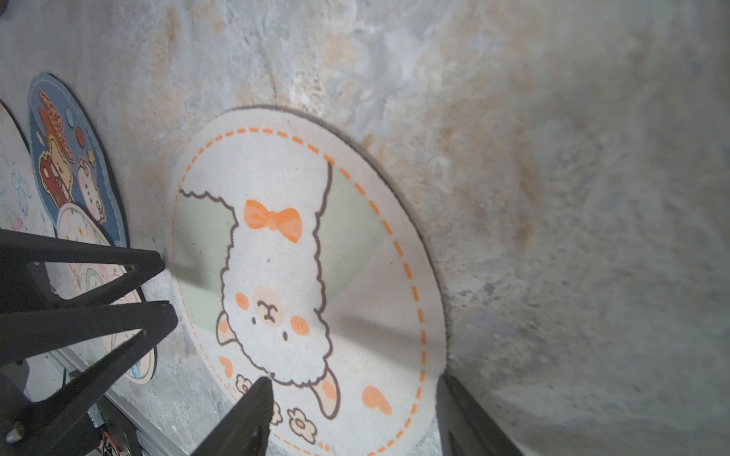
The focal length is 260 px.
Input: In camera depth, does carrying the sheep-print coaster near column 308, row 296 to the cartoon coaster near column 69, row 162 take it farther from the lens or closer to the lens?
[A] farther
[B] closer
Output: A
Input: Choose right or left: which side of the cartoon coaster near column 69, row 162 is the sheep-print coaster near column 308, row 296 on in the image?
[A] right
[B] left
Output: A
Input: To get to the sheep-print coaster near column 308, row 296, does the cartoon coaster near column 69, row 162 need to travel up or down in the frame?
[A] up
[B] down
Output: B
